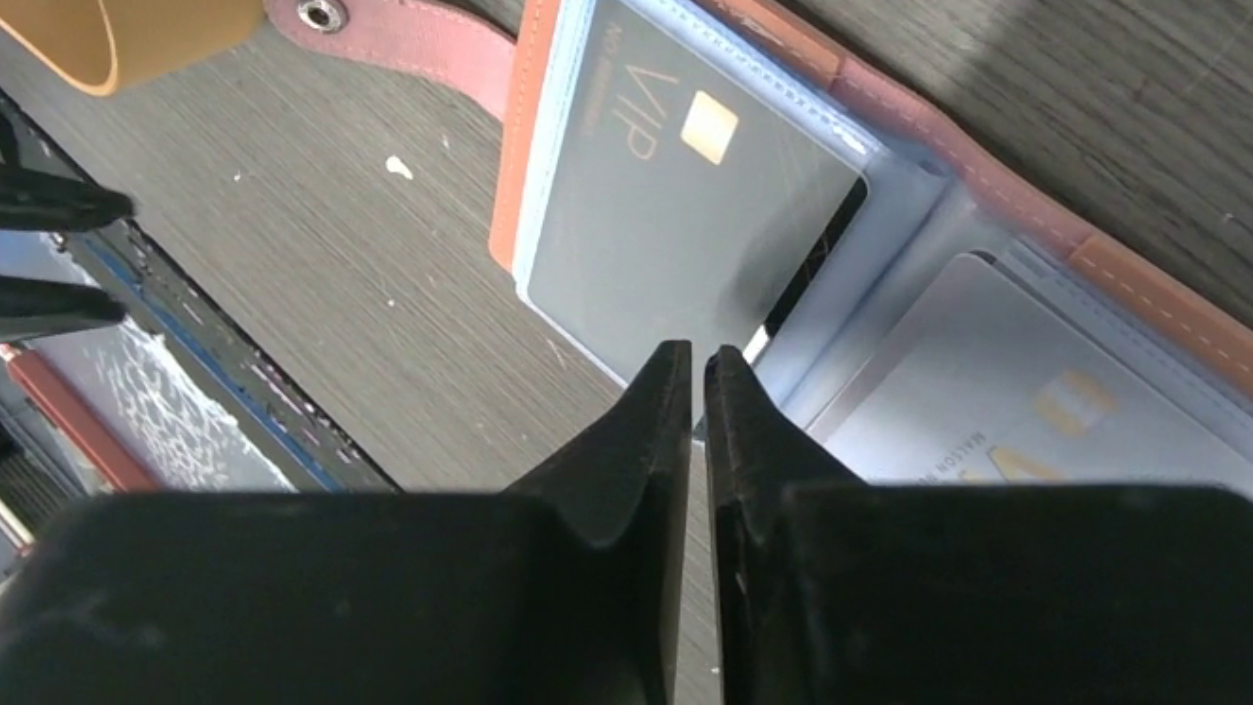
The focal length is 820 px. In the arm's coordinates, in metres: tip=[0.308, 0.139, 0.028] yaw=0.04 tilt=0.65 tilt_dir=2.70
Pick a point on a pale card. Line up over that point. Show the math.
Pale card: at (1036, 403)
Spot straight below the gripper: (725, 330)
Gap right in the image ≈ 0.057 m
Gap up in the image ≈ 0.012 m, ignoring height (the point only appears below the landing spot because of the viewpoint)
Image right, in the arm's axes = (cos(yaw), sin(yaw)) = (cos(0.04), sin(0.04)) = (0.999, 0.040)
Image up, in the arm's axes = (-sin(yaw), cos(yaw)) = (-0.040, 0.999)
Move = gap right · image right + gap up · image up = 0.057 · (0.999, 0.040) + 0.012 · (-0.040, 0.999) = (0.056, 0.014) m
New position = tip + move = (0.308, 0.139) + (0.056, 0.014) = (0.364, 0.153) m
Length of the move = √(0.056² + 0.014²) = 0.058 m
Lined up already (within 0.02 m)? 0.058 ≥ 0.02, so no
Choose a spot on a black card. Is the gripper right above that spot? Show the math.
Black card: at (675, 205)
Spot straight below the gripper: (725, 330)
Gap right in the image ≈ -0.011 m
Gap up in the image ≈ 0.025 m
Image right, in the arm's axes = (cos(yaw), sin(yaw)) = (cos(0.04), sin(0.04)) = (0.999, 0.040)
Image up, in the arm's axes = (-sin(yaw), cos(yaw)) = (-0.040, 0.999)
Move = gap right · image right + gap up · image up = -0.011 · (0.999, 0.040) + 0.025 · (-0.040, 0.999) = (-0.012, 0.025) m
New position = tip + move = (0.308, 0.139) + (-0.012, 0.025) = (0.296, 0.164) m
Length of the move = √((-0.012)² + 0.025²) = 0.028 m
Lined up (within 0.02 m)? 0.028 ≥ 0.02, so no
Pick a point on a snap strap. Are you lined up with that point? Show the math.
Snap strap: at (401, 19)
Spot straight below the gripper: (725, 330)
Gap right in the image ≈ -0.080 m
Gap up in the image ≈ 0.046 m
Image right, in the arm's axes = (cos(yaw), sin(yaw)) = (cos(0.04), sin(0.04)) = (0.999, 0.040)
Image up, in the arm's axes = (-sin(yaw), cos(yaw)) = (-0.040, 0.999)
Move = gap right · image right + gap up · image up = -0.080 · (0.999, 0.040) + 0.046 · (-0.040, 0.999) = (-0.082, 0.043) m
New position = tip + move = (0.308, 0.139) + (-0.082, 0.043) = (0.226, 0.182) m
Length of the move = √((-0.082)² + 0.043²) = 0.093 m
Lined up (within 0.02 m)? 0.093 ≥ 0.02, so no
